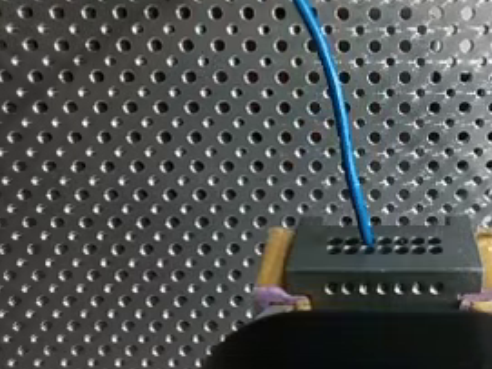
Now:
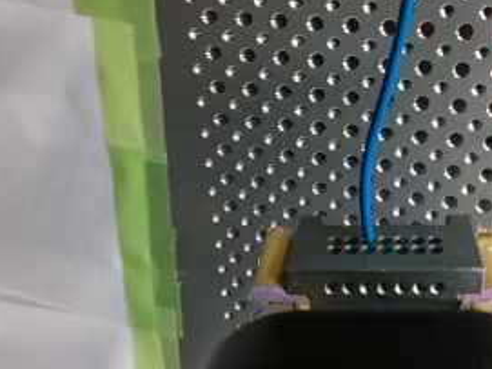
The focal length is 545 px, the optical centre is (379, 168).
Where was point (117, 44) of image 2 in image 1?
out of view
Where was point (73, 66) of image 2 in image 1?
out of view
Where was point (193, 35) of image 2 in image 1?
out of view
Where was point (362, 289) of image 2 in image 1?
moved
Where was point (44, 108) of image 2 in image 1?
out of view
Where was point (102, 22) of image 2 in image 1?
out of view
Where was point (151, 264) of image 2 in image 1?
out of view
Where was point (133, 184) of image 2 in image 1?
out of view
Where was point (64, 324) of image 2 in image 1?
out of view
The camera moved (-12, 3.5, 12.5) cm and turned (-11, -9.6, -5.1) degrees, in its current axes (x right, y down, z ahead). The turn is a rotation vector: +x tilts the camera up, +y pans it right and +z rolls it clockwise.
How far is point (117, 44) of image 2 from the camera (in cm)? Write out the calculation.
Same point in image 1: out of view, so can't triangulate
Depth by eye ≈ 31.4 cm
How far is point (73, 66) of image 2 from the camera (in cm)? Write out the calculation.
Same point in image 1: out of view, so can't triangulate
Depth by eye ≈ 32.0 cm
